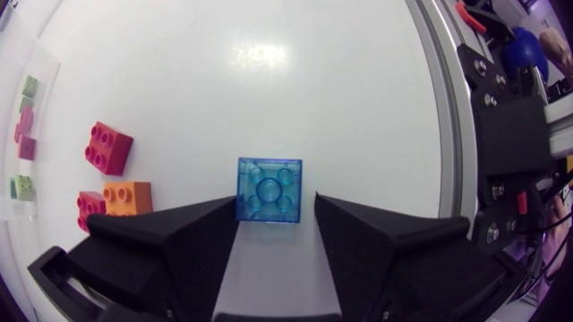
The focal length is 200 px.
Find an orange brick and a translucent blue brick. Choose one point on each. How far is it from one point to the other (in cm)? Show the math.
Orange brick: pixel (126, 195), depth: about 9.5 cm
Translucent blue brick: pixel (269, 178), depth: about 10.0 cm
Offset in the image plane: about 8.8 cm
Depth offset = 10.0 - 9.5 = 0.5 cm
Distance = sqrt(offset in the image plane^2 + depth offset^2) = sqrt(8.8^2 + 0.5^2) = 8.8 cm
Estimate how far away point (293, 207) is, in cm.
9.8
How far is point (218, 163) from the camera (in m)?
0.12
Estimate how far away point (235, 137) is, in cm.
12.4
